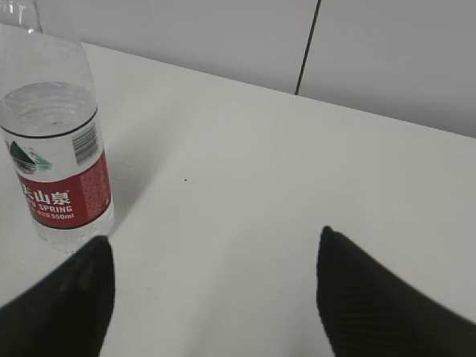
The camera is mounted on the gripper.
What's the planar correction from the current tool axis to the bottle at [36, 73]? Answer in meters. 0.101 to the left / 0.032 up
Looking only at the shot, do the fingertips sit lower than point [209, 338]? no
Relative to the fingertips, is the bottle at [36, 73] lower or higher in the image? higher
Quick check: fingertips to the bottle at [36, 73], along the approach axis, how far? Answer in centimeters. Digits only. 13.6
